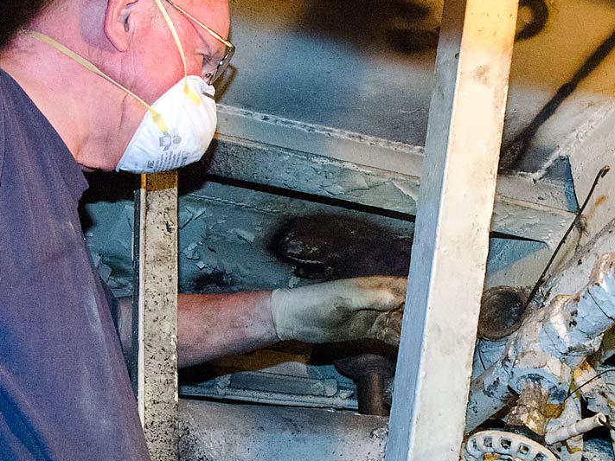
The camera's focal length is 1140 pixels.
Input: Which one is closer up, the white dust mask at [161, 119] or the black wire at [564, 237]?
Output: The white dust mask
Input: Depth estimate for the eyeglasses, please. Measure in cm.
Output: 127cm
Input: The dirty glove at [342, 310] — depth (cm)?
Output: 141cm
